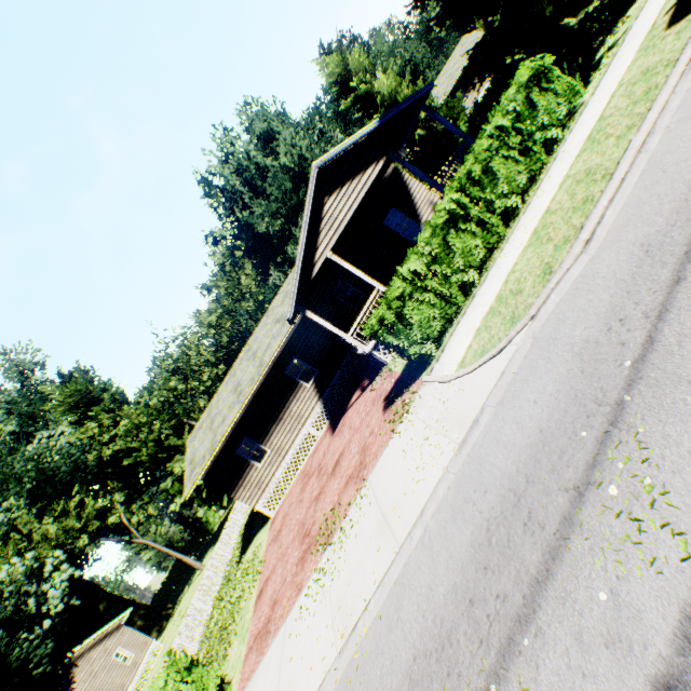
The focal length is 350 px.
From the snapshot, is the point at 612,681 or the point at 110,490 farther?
the point at 110,490

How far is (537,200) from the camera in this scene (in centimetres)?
919

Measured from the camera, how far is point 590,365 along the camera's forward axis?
454 centimetres

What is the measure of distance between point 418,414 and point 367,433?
11.3 feet

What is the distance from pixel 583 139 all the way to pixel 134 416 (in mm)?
45553

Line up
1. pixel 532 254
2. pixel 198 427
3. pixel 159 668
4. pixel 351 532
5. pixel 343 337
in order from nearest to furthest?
pixel 532 254 → pixel 351 532 → pixel 343 337 → pixel 198 427 → pixel 159 668

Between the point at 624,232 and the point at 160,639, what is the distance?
55079 millimetres

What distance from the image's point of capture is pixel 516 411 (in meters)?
5.35

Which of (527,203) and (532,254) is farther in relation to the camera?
(527,203)

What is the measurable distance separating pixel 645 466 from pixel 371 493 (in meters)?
6.24

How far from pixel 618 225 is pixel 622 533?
491 cm

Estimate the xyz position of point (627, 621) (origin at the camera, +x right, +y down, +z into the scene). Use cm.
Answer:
(225, 220, 275)

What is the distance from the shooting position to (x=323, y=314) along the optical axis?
19.0 m

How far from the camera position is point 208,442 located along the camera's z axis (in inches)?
734

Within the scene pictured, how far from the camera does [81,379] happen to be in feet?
131

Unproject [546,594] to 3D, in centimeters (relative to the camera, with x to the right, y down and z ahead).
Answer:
(200, 247, 343)

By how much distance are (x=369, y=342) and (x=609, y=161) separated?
9296mm

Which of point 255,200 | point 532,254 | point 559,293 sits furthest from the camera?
point 255,200

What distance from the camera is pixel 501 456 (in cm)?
511

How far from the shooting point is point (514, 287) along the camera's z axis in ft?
24.8

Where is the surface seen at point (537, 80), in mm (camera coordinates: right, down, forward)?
(5647, -7810, 10180)

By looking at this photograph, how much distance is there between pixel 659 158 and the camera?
18.6 ft

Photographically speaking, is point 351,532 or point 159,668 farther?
point 159,668
